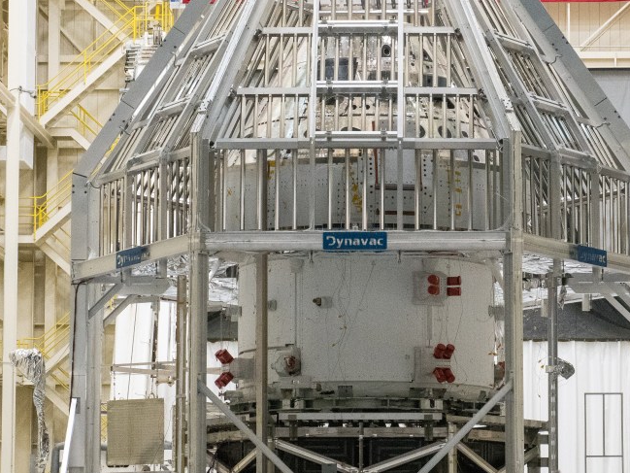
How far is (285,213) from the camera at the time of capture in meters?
21.9

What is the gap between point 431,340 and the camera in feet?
72.9

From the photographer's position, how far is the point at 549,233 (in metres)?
21.8

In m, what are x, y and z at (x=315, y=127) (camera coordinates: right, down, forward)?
(0.00, -1.18, 21.19)

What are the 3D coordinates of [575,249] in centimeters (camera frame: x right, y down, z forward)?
(288, 14, 2153)

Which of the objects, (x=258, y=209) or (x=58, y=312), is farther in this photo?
(x=58, y=312)

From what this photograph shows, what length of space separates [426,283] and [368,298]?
0.70m

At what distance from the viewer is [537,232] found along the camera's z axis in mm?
21695

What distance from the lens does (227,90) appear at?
22052 mm

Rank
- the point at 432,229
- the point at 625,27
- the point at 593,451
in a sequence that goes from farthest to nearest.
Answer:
the point at 625,27, the point at 593,451, the point at 432,229

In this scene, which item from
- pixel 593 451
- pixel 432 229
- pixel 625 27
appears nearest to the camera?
pixel 432 229

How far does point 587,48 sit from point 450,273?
25909 millimetres

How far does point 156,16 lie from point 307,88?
26558mm

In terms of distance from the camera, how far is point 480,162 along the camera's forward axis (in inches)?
872

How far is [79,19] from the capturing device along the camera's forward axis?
4971cm

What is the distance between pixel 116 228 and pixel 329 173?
3.48 metres

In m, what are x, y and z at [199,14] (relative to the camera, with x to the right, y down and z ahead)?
(-1.47, -2.83, 24.82)

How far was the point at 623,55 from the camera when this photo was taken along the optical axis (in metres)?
47.0

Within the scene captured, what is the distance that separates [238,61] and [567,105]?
160 inches

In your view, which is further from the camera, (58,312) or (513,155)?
(58,312)

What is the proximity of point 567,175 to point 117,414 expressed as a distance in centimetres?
583

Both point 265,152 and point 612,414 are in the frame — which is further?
point 612,414

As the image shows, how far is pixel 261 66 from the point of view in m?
22.8
